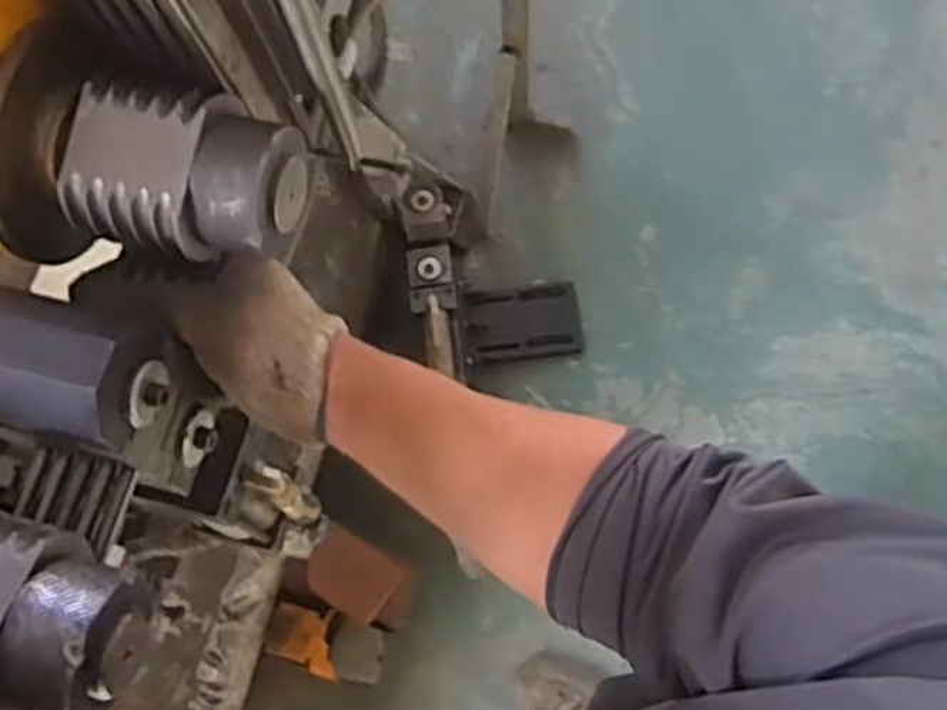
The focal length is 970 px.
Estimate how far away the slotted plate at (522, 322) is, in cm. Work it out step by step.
Endpoints: (463, 331), (580, 317)
True size ≈ 20.4 cm
Apparent size = √((580 - 463)² + (331 - 317)²) = 118 px
Distance = focal length · true size / apparent size = 970 · 20.4 / 118 = 167.7 cm
